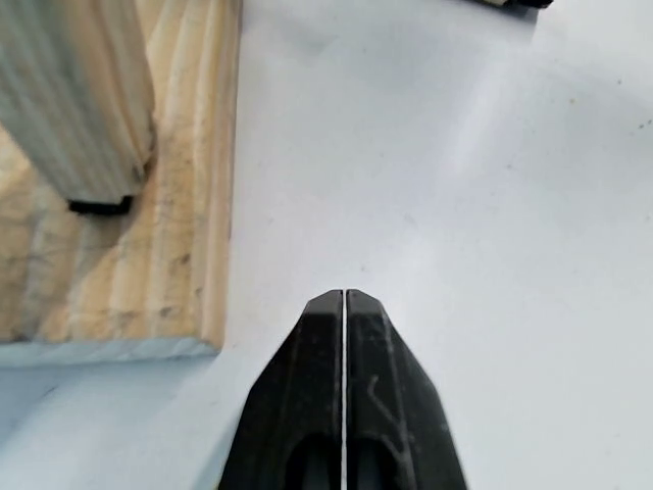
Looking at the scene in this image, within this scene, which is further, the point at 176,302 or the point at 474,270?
the point at 474,270

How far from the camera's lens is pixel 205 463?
87mm

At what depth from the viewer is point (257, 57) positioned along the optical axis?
0.528ft

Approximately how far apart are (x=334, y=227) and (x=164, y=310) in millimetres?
70

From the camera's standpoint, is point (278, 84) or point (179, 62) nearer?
point (179, 62)

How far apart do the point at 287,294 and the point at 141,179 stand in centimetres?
5.6

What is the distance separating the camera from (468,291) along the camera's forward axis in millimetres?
124

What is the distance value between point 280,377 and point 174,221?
5.7cm

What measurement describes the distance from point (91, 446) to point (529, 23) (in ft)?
1.097

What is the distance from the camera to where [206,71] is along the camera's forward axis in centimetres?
11.9

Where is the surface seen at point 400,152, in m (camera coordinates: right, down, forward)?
(0.032, -0.056, 0.150)

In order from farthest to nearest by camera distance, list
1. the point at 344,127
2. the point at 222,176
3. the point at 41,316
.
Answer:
the point at 344,127, the point at 222,176, the point at 41,316

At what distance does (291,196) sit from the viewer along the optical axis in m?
0.129

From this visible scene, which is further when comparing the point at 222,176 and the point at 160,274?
the point at 222,176

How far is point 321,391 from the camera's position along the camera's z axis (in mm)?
60

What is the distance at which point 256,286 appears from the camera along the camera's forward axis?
0.110 meters

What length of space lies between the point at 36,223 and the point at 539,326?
0.169 m

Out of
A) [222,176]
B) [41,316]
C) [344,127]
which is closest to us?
[41,316]

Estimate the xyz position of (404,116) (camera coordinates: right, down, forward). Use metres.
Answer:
(0.036, -0.079, 0.161)

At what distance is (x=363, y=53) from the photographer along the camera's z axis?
17.7 cm

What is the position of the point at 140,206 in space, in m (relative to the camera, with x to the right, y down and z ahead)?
(-0.056, -0.018, 0.089)

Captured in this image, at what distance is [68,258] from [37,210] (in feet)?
0.060

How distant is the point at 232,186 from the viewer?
125 mm
